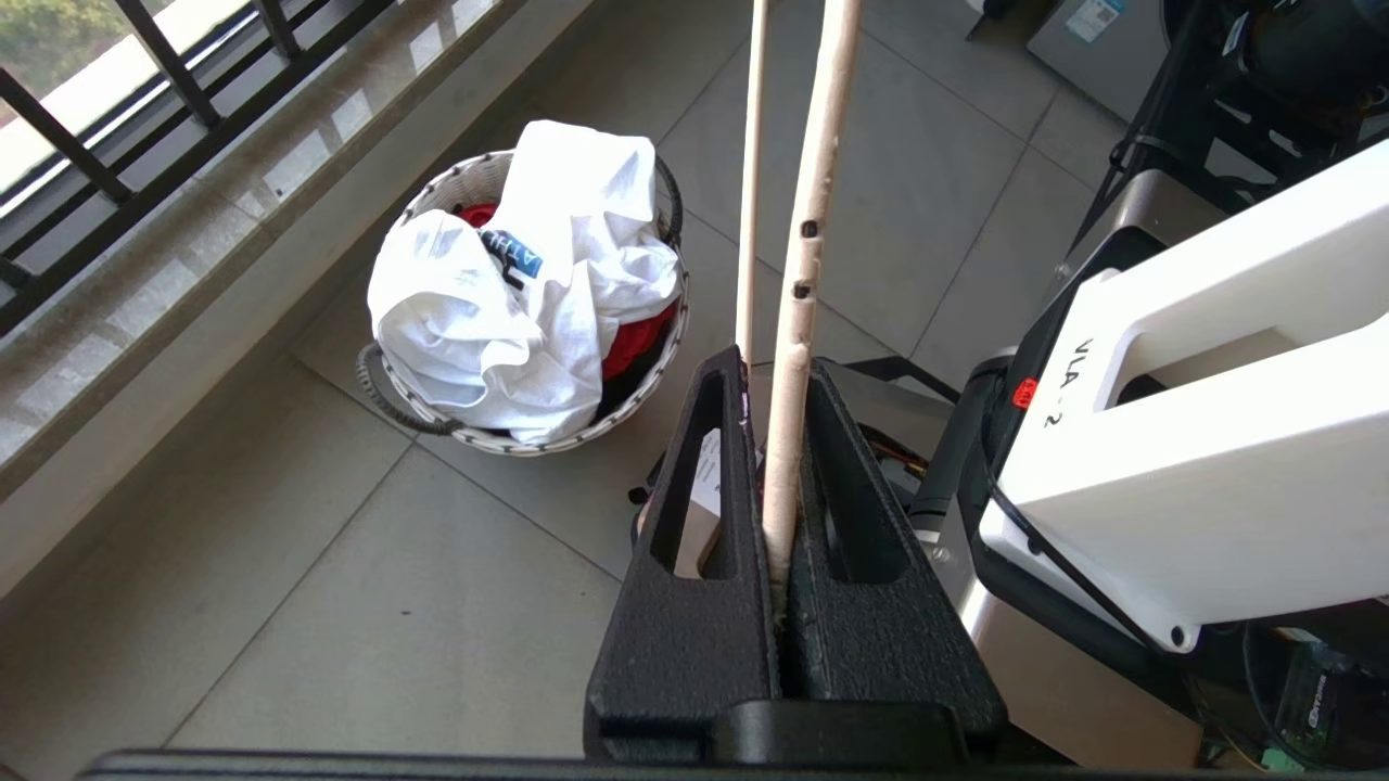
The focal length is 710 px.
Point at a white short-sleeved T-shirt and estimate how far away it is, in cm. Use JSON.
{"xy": [521, 304], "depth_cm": 75.9}
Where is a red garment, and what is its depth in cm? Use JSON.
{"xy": [640, 336], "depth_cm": 81.2}
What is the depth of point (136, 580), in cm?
92.7
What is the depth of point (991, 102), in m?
1.463
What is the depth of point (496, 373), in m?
0.736
